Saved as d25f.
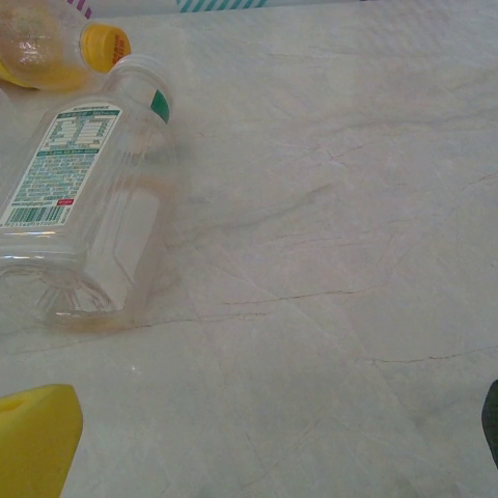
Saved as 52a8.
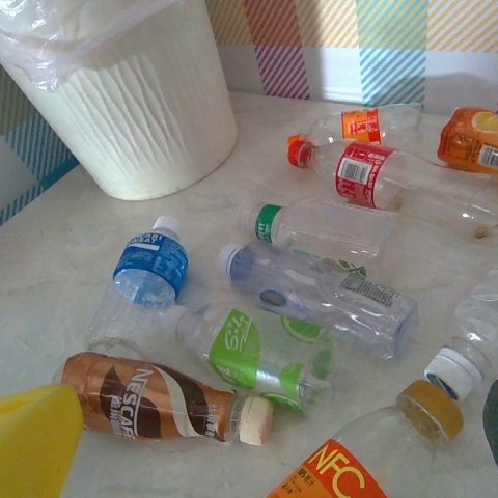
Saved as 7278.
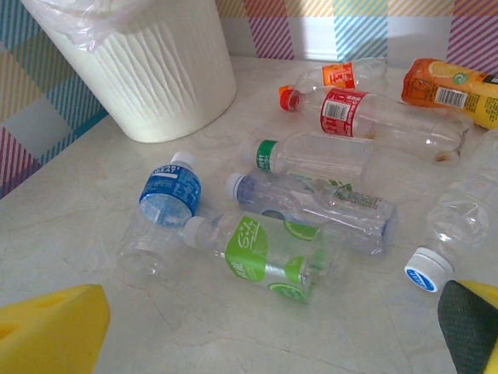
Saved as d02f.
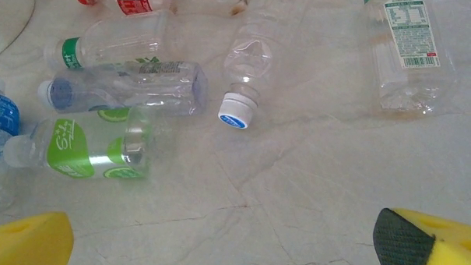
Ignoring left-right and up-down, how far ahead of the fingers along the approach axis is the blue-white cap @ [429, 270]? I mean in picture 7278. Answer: About 0.136 meters.
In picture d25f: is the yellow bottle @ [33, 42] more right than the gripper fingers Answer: No.
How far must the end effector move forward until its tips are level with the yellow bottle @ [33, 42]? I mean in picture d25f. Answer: About 0.248 meters.
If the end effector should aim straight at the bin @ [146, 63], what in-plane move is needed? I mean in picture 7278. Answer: 0.165 meters to the left, 0.009 meters up.
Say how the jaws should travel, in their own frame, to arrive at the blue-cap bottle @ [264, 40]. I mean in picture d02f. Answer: 0.039 meters to the right, 0.008 meters up, 0.209 meters forward.
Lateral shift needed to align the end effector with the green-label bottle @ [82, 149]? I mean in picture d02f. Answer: 0.117 meters to the left.
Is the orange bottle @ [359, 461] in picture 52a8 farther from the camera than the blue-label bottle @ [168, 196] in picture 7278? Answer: No.
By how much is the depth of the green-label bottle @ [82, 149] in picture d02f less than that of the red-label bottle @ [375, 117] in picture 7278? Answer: 0.132 meters.
